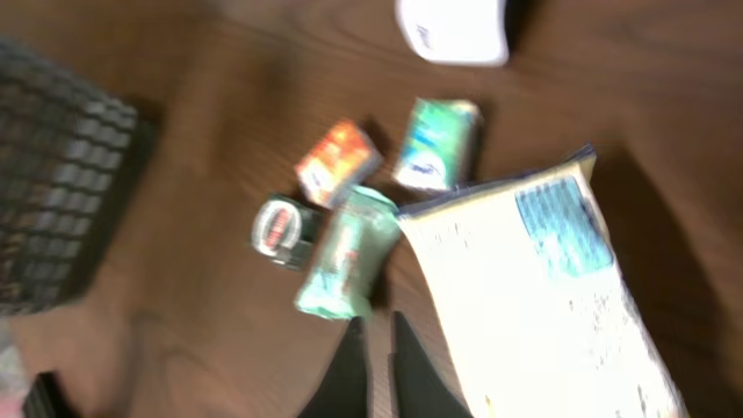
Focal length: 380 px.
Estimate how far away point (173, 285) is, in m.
0.484
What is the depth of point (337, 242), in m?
0.311
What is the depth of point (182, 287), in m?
0.472
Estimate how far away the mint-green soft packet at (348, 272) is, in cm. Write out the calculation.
Physical size ≈ 11.1 cm
Edge pixels: (327, 319), (384, 197)
Apparent size = √((384 - 327)² + (319 - 197)²) = 135 px
Depth = focal length · physical size / apparent size = 380 · 11.1 / 135 = 31.2 cm
